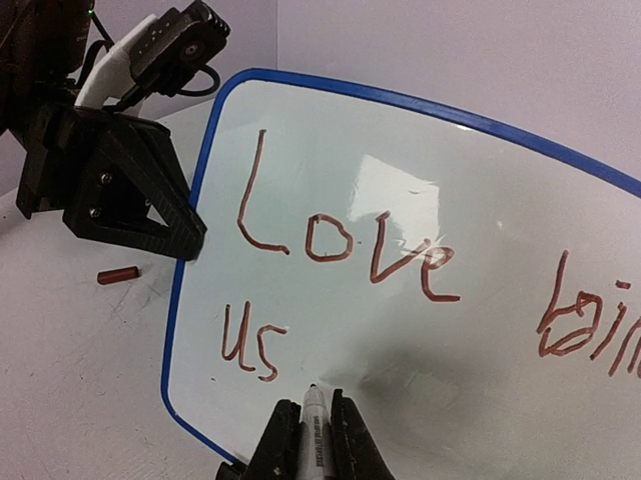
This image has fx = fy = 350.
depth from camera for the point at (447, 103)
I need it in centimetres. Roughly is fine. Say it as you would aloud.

Fifty-three centimetres

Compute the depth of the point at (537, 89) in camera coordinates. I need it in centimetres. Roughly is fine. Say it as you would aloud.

Forty-one centimetres

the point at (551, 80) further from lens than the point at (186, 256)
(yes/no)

Yes

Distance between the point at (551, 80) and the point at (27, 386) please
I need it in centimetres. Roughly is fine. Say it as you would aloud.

Seventy-two centimetres

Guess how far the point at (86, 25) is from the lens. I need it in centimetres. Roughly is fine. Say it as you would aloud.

Sixteen centimetres

